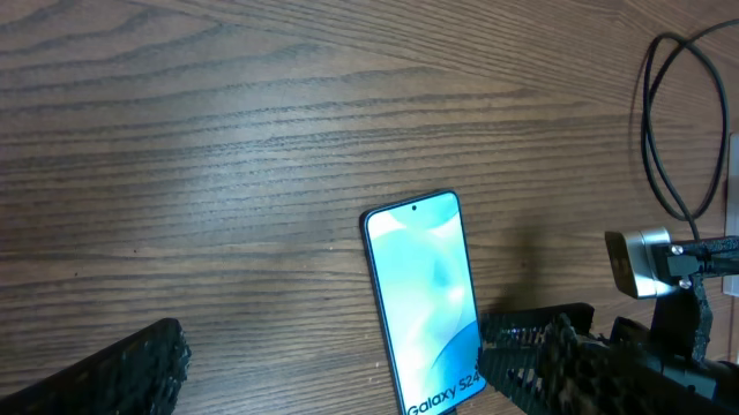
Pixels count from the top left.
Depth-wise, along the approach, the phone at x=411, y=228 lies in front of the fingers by 0.15 m.
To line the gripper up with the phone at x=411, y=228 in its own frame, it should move 0.03 m to the right and 0.05 m down.
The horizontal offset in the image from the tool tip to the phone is 0.03 m to the right.
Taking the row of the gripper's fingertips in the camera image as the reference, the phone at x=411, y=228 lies above it.
